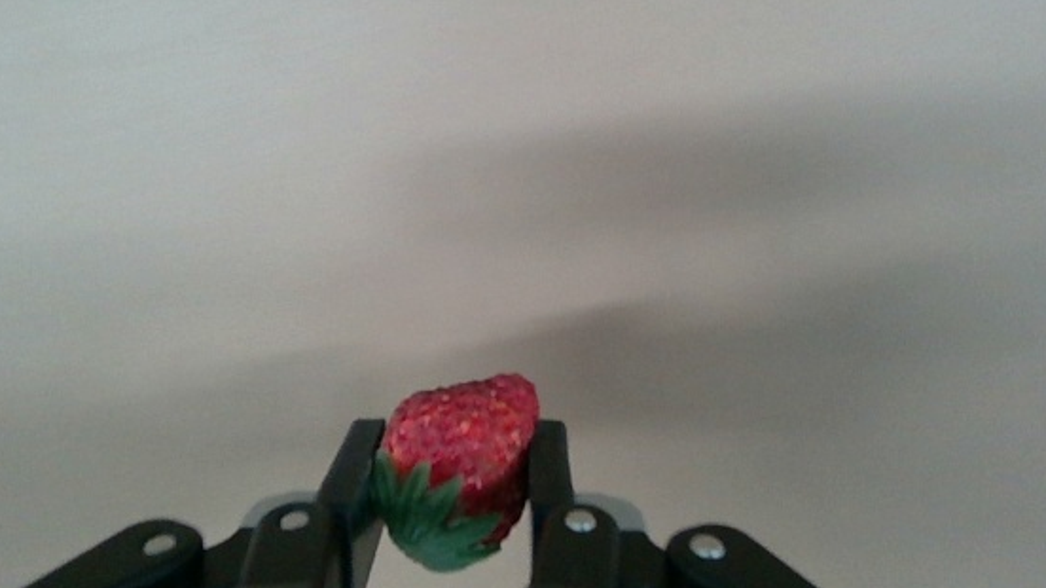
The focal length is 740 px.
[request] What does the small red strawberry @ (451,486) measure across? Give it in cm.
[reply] The small red strawberry @ (451,486) has a width of 2.7cm.
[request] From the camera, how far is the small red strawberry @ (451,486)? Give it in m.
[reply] The estimated depth of the small red strawberry @ (451,486) from the camera is 0.126m.
